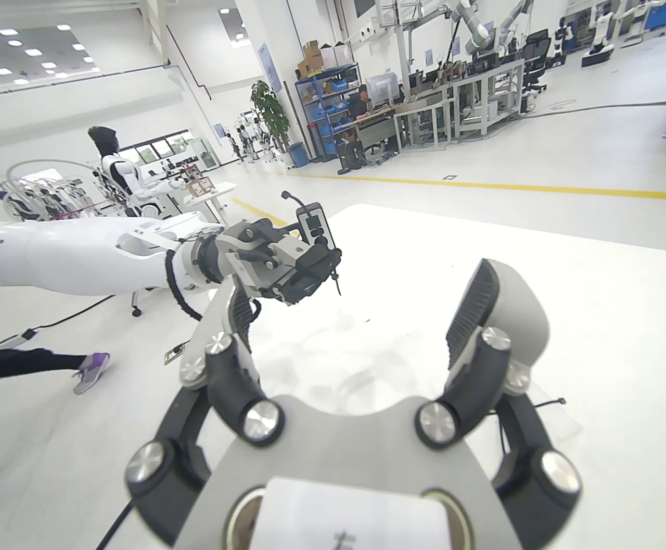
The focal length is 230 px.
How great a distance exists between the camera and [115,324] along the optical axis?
204.3cm

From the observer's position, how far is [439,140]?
3982mm

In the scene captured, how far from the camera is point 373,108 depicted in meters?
4.119

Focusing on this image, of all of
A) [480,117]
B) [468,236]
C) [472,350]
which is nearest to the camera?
[472,350]

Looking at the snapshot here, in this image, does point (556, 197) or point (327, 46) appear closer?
point (556, 197)

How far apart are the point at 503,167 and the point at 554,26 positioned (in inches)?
151.80

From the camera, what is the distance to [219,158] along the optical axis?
19.442 feet

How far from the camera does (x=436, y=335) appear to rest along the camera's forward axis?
352 mm

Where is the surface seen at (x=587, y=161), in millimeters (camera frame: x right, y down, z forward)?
(2085, -853, 2060)

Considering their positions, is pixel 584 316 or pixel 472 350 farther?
pixel 584 316

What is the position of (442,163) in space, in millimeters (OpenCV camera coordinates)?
(1208, -1275, 3135)

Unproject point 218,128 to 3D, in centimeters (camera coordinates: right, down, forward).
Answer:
(-333.8, -318.7, 575.0)

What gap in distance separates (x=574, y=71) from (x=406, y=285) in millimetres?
7030

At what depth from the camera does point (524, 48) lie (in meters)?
3.884

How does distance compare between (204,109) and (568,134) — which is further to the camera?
(204,109)

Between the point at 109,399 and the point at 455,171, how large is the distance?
3552mm

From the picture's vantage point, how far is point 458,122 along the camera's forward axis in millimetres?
3686

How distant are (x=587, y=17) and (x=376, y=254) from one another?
22.636 ft

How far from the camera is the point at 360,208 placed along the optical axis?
82.8cm

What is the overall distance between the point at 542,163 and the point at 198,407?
3.090 meters

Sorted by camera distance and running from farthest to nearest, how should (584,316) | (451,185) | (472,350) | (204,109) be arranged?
(204,109) > (451,185) > (584,316) > (472,350)

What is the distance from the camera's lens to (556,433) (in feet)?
0.755

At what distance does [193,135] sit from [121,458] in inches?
262.01
